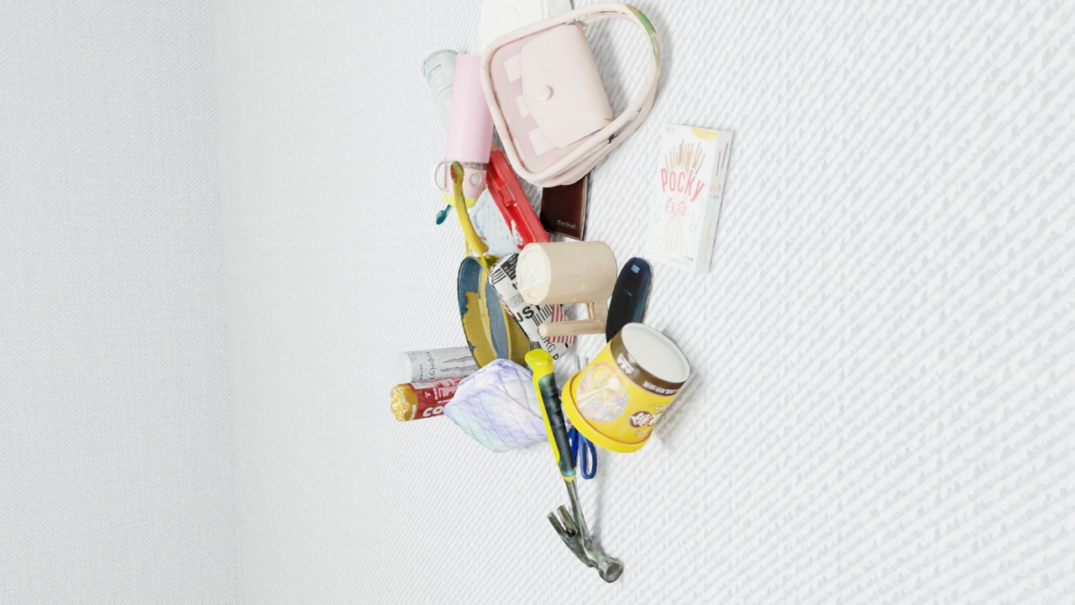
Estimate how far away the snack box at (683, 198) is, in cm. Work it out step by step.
Edge pixels: (699, 127), (675, 266)
Physical size parallel to the image plane ≈ 15.8 cm
Apparent size = √((699 − 675)² + (266 − 127)²) = 141 px
Focal length ≈ 770 px
Distance from the camera = focal length × physical size ÷ apparent size = 770 × 15.8 ÷ 141 = 86.3 cm
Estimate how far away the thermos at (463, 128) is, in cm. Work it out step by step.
Edge pixels: (456, 53), (469, 202)
Physical size parallel to the image plane ≈ 21.4 cm
Apparent size = √((469 − 456)² + (202 − 53)²) = 150 px
Distance from the camera = focal length × physical size ÷ apparent size = 770 × 21.4 ÷ 150 = 109.9 cm
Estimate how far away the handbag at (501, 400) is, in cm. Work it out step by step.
Edge pixels: (444, 410), (541, 411)
Physical size parallel to the image plane ≈ 13.9 cm
Apparent size = √((541 − 444)² + (411 − 410)²) = 97 px
Distance from the camera = focal length × physical size ÷ apparent size = 770 × 13.9 ÷ 97 = 110.3 cm
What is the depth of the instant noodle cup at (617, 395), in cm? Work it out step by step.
Edge pixels: (668, 338), (586, 438)
Physical size parallel to the image plane ≈ 15.1 cm
Apparent size = √((668 − 586)² + (438 − 338)²) = 129 px
Distance from the camera = focal length × physical size ÷ apparent size = 770 × 15.1 ÷ 129 = 90.1 cm
